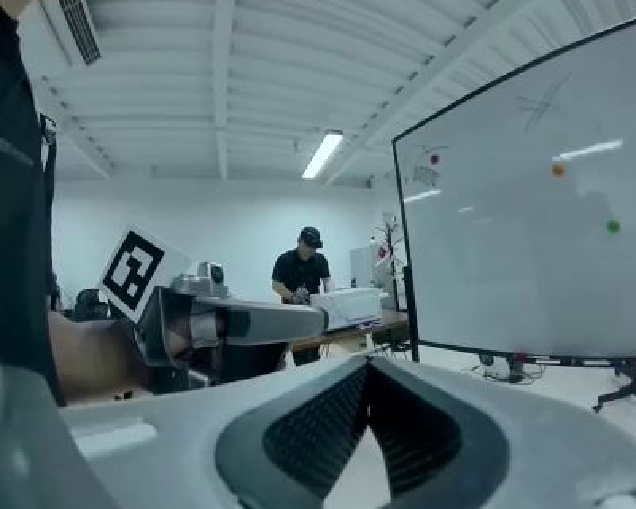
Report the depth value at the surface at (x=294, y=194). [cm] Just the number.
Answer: 413.8
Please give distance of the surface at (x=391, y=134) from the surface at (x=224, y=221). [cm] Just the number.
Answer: 284.0
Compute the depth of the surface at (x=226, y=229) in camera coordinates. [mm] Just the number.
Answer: 3816
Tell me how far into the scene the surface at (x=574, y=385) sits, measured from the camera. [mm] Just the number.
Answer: 1066
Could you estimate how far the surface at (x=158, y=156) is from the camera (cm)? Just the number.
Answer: 324.8
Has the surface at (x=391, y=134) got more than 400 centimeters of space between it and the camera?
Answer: No
